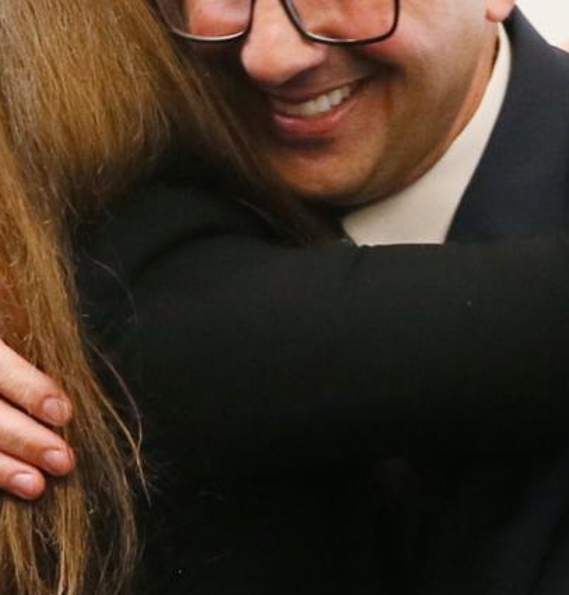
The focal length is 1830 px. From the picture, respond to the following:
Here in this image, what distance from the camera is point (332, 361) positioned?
1098mm

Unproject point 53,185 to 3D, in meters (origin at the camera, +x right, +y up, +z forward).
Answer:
(-0.14, 0.07, 1.13)

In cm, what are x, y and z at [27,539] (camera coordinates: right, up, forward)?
(-16, -15, 111)

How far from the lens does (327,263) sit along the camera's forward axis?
1.14 m

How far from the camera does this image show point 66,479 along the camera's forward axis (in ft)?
3.65

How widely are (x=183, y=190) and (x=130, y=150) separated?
0.05 m

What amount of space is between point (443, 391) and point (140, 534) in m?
0.21

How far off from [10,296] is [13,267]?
3cm

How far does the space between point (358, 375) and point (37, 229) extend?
8.5 inches

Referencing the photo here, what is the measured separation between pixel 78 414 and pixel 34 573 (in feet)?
0.33

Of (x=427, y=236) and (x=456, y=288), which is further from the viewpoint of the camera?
(x=427, y=236)

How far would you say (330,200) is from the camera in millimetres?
1403

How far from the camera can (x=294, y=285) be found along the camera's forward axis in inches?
44.1

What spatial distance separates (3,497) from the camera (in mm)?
1123

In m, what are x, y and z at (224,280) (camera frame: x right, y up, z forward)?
(-0.04, 0.01, 1.13)

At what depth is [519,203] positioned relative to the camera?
1.28 m

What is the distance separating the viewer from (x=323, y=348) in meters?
1.10

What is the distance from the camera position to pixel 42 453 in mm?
1106

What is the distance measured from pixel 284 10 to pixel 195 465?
0.36 m

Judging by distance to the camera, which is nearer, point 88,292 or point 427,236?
point 88,292
